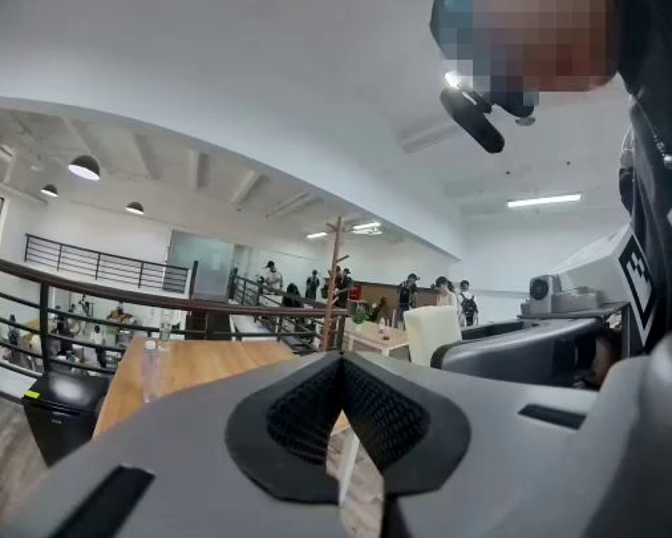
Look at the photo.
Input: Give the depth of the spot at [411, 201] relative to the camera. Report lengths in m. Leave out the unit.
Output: 2.693
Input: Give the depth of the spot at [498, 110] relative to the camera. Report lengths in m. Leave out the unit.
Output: 1.462
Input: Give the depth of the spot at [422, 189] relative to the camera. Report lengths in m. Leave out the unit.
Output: 2.938
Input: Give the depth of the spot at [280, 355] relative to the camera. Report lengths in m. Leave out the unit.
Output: 1.226
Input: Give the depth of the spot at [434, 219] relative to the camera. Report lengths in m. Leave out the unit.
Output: 3.149
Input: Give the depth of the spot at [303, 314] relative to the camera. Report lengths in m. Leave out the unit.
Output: 1.753
